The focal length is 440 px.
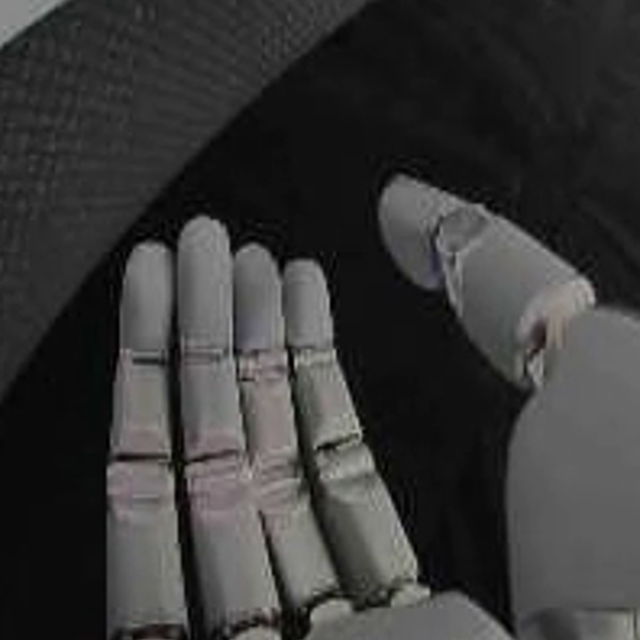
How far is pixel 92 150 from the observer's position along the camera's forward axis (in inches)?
8.51

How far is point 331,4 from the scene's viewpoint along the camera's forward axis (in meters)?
0.360

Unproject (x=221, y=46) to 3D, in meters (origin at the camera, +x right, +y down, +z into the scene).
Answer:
(-0.069, -0.140, 0.265)

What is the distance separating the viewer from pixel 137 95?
224 millimetres

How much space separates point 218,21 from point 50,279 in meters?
0.155

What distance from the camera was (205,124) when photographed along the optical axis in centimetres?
31.0

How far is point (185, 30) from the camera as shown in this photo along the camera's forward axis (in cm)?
22.5

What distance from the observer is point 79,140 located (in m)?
0.202

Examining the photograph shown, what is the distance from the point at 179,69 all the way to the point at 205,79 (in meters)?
0.032

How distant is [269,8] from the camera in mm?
283

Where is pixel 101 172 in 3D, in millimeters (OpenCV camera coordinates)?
(-127, -66, 234)

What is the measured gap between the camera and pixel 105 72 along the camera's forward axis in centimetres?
19.1

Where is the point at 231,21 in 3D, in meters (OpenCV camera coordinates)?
(-0.063, -0.150, 0.255)

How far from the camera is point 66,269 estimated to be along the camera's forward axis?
248 millimetres
